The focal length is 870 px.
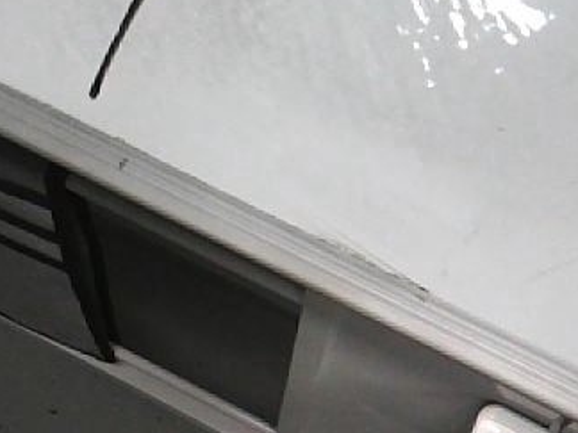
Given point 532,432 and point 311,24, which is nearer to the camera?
point 311,24

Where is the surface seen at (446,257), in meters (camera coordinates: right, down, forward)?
(0.060, 0.016, 0.331)

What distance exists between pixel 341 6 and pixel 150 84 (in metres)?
0.08

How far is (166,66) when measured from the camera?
345 millimetres

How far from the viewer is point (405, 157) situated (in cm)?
32.5

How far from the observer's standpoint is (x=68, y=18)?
1.156 feet

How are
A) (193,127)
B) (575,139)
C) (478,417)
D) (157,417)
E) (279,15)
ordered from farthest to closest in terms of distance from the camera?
(157,417) → (478,417) → (193,127) → (279,15) → (575,139)

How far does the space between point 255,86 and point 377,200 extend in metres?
0.06

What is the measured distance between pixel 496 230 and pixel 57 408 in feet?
3.15

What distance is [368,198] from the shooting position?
1.096 feet

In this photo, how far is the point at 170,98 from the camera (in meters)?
0.35

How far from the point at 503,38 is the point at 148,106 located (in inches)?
5.50

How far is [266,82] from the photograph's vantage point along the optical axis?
13.16 inches

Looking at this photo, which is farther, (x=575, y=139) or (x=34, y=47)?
(x=34, y=47)

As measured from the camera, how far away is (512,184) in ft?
1.03

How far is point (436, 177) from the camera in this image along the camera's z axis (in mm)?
323

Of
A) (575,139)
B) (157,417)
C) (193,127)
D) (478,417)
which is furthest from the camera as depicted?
(157,417)

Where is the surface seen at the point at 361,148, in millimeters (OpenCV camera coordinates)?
(27, -25, 329)

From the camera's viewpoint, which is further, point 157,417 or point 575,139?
point 157,417

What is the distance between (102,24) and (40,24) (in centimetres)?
2.8

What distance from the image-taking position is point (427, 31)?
1.018 ft

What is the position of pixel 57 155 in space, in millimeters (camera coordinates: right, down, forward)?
(-95, -25, 366)

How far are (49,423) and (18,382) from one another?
0.07m
